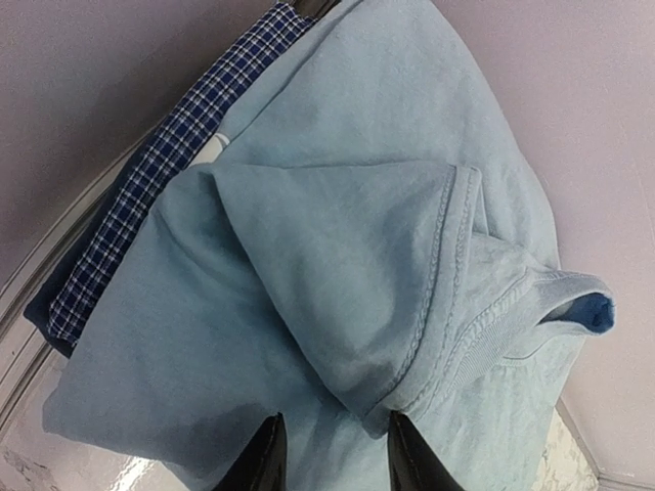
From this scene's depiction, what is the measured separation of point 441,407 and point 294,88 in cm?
14.2

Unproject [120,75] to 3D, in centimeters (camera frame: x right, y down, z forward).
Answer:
(-10.3, -8.5, 12.9)

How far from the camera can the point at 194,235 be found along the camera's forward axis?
0.338ft

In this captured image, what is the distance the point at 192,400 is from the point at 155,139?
0.089 metres

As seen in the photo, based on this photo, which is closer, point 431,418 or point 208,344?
point 208,344

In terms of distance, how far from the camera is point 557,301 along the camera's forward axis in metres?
0.148

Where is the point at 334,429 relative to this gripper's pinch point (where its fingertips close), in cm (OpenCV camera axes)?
(-0.1, 0.9, 1.8)

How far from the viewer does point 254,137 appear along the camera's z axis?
0.115 metres

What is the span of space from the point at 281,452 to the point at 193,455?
0.029 metres

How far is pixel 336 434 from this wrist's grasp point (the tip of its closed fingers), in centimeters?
2.1

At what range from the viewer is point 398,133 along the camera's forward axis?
0.131 metres

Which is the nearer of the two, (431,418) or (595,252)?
(431,418)

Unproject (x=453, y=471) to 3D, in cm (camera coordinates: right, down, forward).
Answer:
(5.5, 10.1, 13.1)

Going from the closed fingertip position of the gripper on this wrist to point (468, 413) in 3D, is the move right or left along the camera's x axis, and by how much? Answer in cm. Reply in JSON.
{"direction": "right", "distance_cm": 6.1}

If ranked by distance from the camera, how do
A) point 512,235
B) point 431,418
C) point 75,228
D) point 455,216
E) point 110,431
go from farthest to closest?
point 75,228, point 512,235, point 431,418, point 455,216, point 110,431

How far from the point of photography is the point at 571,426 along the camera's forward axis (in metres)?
0.442

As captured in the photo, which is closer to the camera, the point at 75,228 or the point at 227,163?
the point at 227,163

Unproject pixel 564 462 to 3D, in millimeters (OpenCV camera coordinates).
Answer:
(404, 369, 435)

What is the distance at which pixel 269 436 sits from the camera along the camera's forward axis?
0.078 meters

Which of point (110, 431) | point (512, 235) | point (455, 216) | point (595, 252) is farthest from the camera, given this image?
point (595, 252)

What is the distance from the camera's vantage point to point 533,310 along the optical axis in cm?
14.4

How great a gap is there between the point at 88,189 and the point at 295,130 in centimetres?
17.3

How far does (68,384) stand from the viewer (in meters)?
0.075

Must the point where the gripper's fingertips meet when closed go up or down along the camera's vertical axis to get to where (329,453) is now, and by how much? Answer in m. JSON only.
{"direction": "down", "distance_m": 0.018}

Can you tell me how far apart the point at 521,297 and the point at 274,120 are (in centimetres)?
13.0

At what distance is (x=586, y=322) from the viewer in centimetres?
16.9

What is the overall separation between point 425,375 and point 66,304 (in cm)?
11.7
